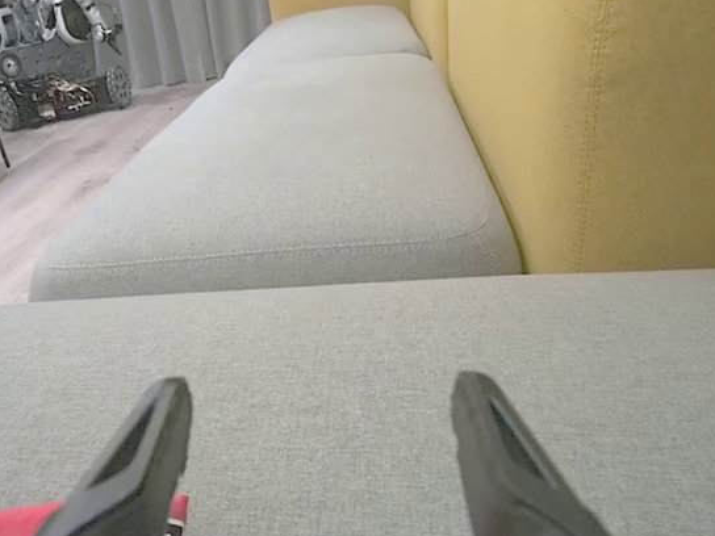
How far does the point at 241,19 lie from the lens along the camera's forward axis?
3.745m

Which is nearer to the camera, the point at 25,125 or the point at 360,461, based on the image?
the point at 360,461

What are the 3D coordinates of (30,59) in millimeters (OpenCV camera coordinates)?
(-1619, -1031, 3222)

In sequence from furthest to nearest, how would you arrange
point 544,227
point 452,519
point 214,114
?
point 214,114, point 544,227, point 452,519

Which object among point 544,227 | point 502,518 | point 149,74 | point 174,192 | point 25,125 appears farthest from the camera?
point 149,74

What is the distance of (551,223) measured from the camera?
0.666 meters

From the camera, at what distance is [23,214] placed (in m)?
1.978

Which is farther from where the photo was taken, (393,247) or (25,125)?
(25,125)

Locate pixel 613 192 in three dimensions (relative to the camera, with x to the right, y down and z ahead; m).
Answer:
(0.226, -0.065, 0.602)

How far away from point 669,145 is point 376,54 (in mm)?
1122

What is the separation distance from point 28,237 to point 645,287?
175.1 cm

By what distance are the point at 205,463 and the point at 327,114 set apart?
0.809m

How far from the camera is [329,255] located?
0.684 meters

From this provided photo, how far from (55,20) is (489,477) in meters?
3.765

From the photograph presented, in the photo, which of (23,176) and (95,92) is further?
(95,92)

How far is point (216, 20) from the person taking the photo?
12.272 ft

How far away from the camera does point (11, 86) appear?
10.402 ft

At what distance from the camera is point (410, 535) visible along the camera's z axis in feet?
0.890

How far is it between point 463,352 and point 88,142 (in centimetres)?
271.7

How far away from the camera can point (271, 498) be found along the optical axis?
0.970 feet

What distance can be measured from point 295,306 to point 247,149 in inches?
19.27

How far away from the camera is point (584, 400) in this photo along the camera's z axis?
1.133 ft

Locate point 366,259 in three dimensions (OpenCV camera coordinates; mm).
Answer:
(8, -8, 681)
